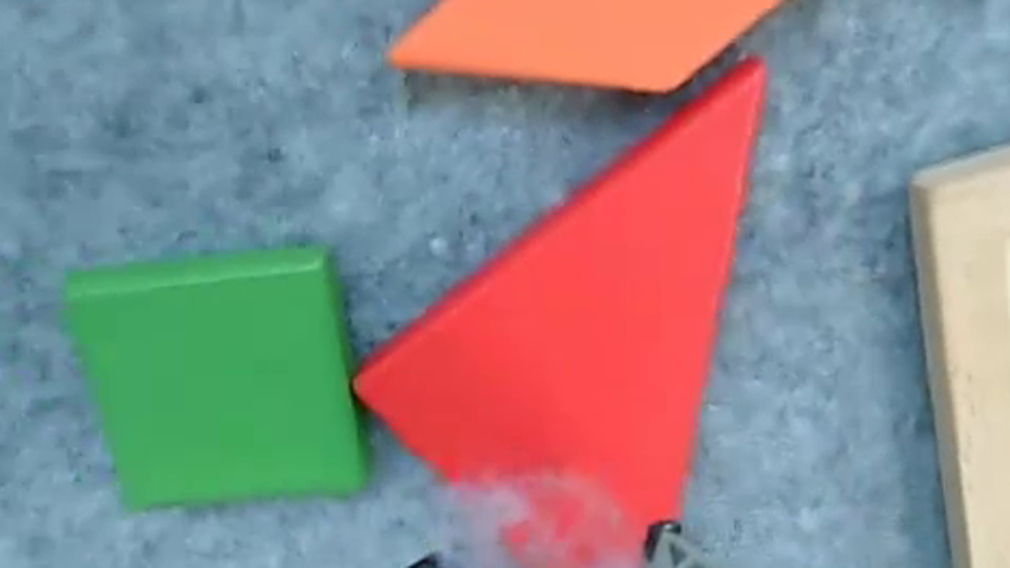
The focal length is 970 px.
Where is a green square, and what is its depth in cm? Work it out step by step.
Position in the image: (218, 377)
Opposite edges: (90, 394), (352, 368)
Span in the image = √((352 − 90)² + (394 − 368)²) = 263 px
True span ≈ 3.6 cm
Distance from the camera = focal length × true span ÷ span in the image = 970 × 3.6 ÷ 263 = 13.3 cm
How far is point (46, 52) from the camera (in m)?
0.121
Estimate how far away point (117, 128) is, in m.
0.125
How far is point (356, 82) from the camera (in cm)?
12.2
